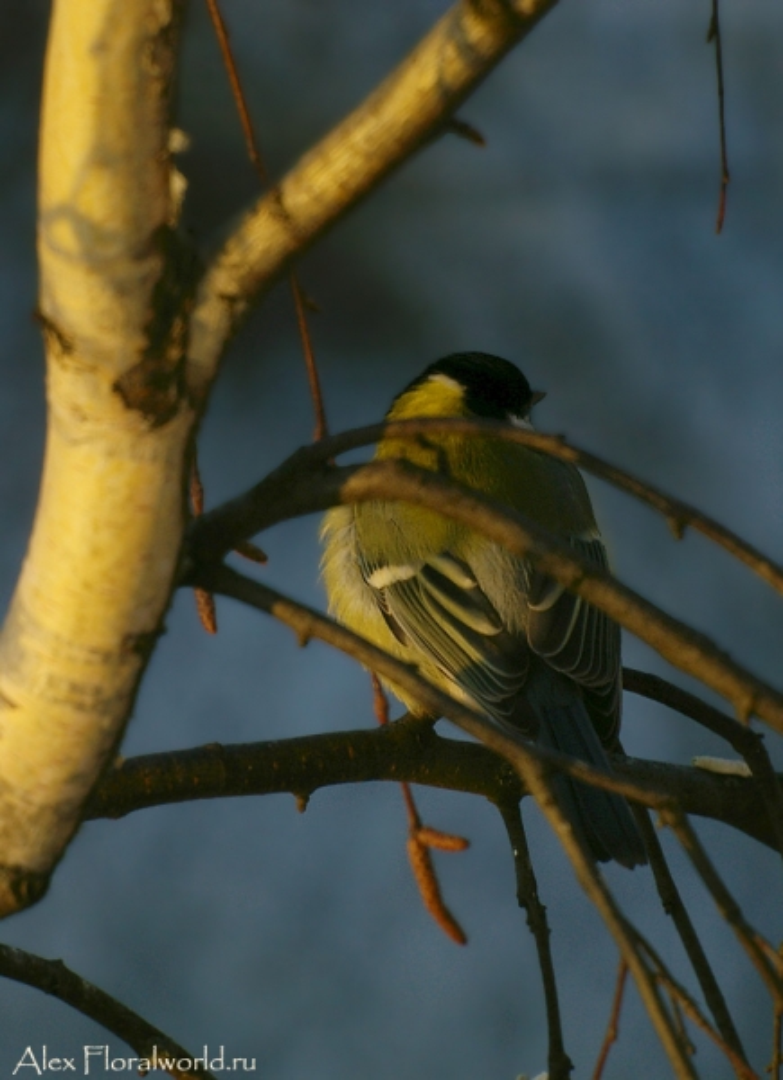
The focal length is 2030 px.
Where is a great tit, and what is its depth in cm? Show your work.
Pixel: (488, 587)
Opposite edges: (405, 389), (625, 864)
Apparent span = sqrt((625 - 405)**2 + (864 - 389)**2) = 523 px
True span ~ 12.7 cm
Distance = focal length * true span / apparent span = 2030 * 12.7 / 523 = 49.3 cm
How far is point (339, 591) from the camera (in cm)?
52.6
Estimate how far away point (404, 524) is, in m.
0.51
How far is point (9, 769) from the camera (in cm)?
30.3
